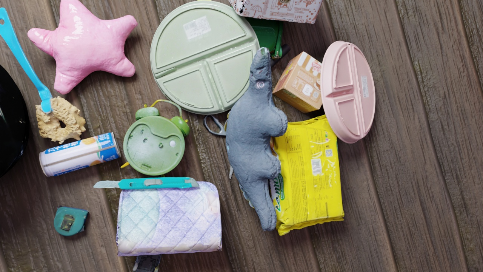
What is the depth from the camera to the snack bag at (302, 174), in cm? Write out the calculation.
Opposite edges: (299, 121), (309, 226)
Real size across the line of sight ≈ 22.6 cm
Size in the image = √((309 − 299)² + (226 − 121)²) = 105 px
Focal length ≈ 350 px
Depth = focal length × real size ÷ size in the image = 350 × 22.6 ÷ 105 = 75.3 cm
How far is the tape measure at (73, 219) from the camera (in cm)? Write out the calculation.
Opposite edges: (53, 221), (85, 221)
Real size across the line of sight ≈ 6.1 cm
Size in the image = 85 − 53 = 32 px
Depth = focal length × real size ÷ size in the image = 350 × 6.1 ÷ 32 = 66.7 cm
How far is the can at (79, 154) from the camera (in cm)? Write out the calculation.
Opposite edges: (40, 164), (117, 144)
Real size across the line of sight ≈ 15.1 cm
Size in the image = √((117 − 40)² + (164 − 144)²) = 80 px
Depth = focal length × real size ÷ size in the image = 350 × 15.1 ÷ 80 = 66.1 cm
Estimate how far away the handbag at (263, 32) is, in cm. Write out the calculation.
Opposite edges: (241, 0), (282, 57)
Real size across the line of sight ≈ 15.1 cm
Size in the image = √((282 − 241)² + (57 − 0)²) = 70 px
Depth = focal length × real size ÷ size in the image = 350 × 15.1 ÷ 70 = 75.5 cm
